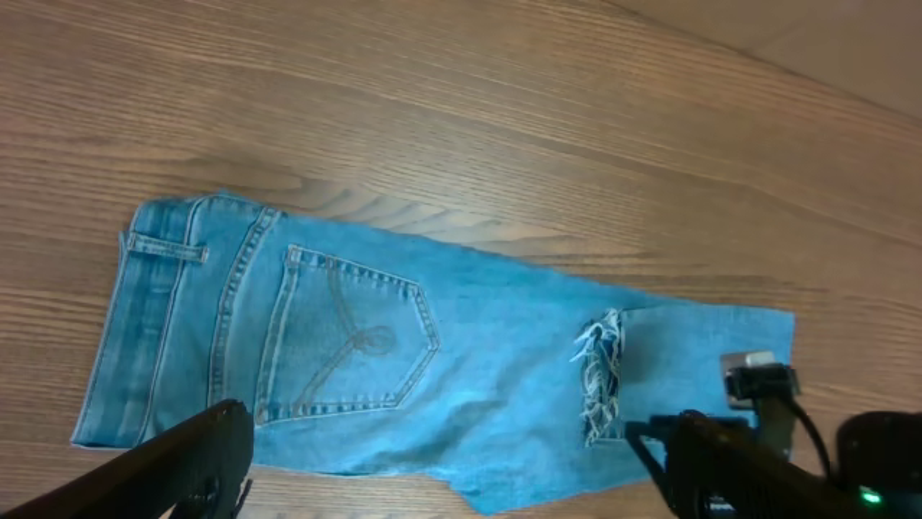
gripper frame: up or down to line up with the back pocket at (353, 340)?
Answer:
Go down.
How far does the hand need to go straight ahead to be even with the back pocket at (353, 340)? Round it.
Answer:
I'd say 11 inches.
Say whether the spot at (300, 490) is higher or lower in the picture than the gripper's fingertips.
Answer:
The spot at (300, 490) is lower in the picture.
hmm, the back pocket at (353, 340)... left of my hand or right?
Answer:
From what I can see, left.
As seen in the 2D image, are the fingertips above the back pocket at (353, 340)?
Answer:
No.
